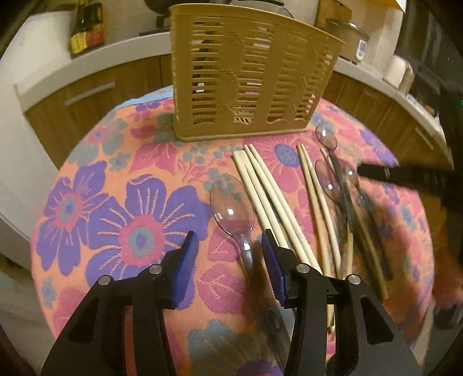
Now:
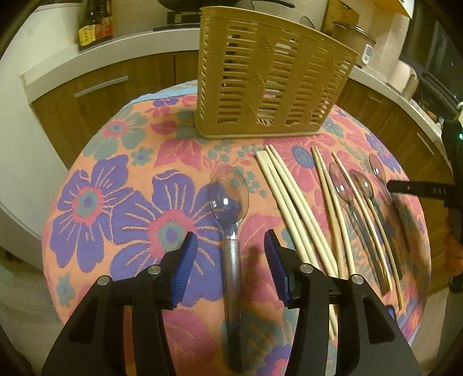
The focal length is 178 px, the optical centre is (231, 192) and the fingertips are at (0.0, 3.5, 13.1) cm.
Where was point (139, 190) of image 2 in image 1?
[114, 195]
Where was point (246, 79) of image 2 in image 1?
[217, 75]
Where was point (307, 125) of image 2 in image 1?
[292, 122]
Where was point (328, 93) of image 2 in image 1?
[313, 85]
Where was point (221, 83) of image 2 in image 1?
[191, 82]
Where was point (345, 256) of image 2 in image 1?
[333, 264]
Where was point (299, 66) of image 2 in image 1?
[275, 58]
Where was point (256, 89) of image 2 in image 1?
[229, 85]
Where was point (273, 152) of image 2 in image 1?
[252, 152]
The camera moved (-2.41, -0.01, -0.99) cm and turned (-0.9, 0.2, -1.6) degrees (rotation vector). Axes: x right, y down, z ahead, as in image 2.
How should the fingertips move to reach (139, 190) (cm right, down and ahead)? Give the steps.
In image 1: (114, 195)
Lens distortion: too large to triangulate
Depth by eye ≈ 14.8 cm
Right of the camera ≈ -8.4 cm
Down from the camera ≈ -0.1 cm
Offset = (right, down, depth) - fingertips = (-8.4, -0.1, 14.8) - (0.0, 3.5, 13.1) = (-8.4, -3.6, 1.7) cm
If I closed now, would that point be between the fingertips? no
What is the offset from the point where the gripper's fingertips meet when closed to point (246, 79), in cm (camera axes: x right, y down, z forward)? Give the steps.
In image 1: (217, 75)
Lens distortion: too large to triangulate
Depth by eye ≈ 14.4 cm
Right of the camera ≈ 1.4 cm
Down from the camera ≈ -10.7 cm
Offset = (right, down, depth) - fingertips = (1.4, -10.7, 14.4) - (0.0, 3.5, 13.1) = (1.4, -14.2, 1.3) cm
If I closed now, would that point be between the fingertips? no
